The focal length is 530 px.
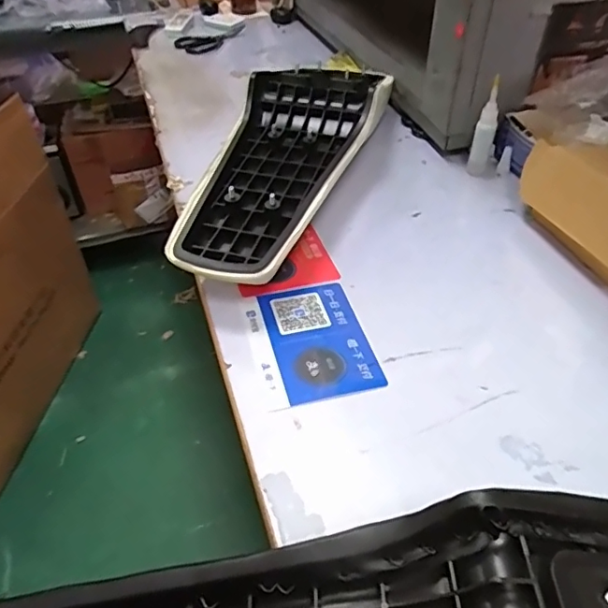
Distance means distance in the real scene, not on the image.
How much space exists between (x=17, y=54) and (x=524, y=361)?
178.3cm

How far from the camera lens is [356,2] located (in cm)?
123.6

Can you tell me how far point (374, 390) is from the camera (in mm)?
507

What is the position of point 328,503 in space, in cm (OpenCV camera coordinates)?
(2.0, 15.9, 42.2)

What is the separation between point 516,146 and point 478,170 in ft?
0.208

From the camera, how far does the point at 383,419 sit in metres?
0.482

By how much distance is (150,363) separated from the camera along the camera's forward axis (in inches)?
60.80

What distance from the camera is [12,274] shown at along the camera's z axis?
128.8 centimetres

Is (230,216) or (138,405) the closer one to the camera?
(230,216)

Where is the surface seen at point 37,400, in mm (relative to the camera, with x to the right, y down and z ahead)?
(-710, 258, 1415)

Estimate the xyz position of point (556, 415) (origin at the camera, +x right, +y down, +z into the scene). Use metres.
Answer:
(0.231, 0.102, 0.486)

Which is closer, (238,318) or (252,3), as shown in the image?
(238,318)

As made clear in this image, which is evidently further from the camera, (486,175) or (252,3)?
(252,3)

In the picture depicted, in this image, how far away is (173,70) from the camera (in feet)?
3.882

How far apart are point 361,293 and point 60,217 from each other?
3.822 feet

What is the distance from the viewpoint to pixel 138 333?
5.382 feet

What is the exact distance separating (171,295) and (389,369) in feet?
4.397

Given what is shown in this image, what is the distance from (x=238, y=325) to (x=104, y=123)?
1.510 meters

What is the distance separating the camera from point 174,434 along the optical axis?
1388 millimetres

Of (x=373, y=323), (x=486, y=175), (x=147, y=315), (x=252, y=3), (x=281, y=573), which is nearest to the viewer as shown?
(x=281, y=573)

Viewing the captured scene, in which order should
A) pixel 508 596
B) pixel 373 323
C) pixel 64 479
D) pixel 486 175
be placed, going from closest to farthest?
pixel 508 596 → pixel 373 323 → pixel 486 175 → pixel 64 479

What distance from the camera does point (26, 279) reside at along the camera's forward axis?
135.9 centimetres

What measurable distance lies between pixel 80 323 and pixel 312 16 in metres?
1.095
